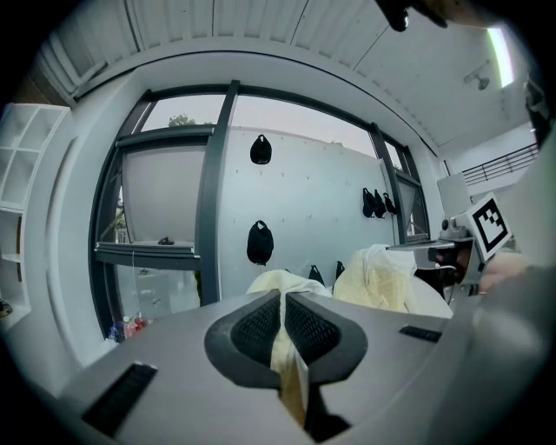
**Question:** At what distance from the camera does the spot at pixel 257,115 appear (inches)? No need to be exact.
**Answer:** 37 inches

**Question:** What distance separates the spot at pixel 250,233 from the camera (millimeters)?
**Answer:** 728 millimeters

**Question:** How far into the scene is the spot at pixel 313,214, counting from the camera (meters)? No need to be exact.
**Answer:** 0.90 meters

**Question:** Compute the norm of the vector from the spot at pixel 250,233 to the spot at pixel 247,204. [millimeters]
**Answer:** 187 millimeters

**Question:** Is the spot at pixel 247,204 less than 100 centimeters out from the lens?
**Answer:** Yes

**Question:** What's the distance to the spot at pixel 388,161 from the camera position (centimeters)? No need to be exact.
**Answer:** 117 centimeters

